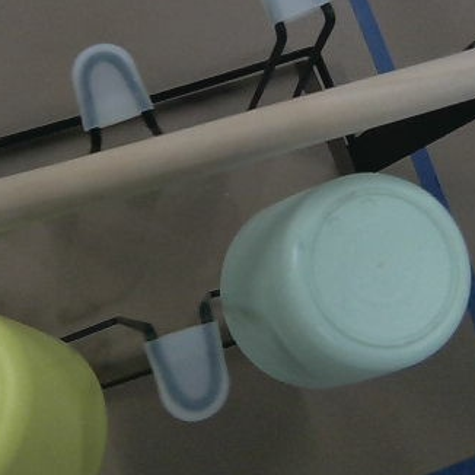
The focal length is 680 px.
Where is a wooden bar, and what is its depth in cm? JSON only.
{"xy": [159, 159], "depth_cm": 17.6}
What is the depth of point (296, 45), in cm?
37.9
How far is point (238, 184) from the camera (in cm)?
35.8
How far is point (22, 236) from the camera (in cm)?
34.6
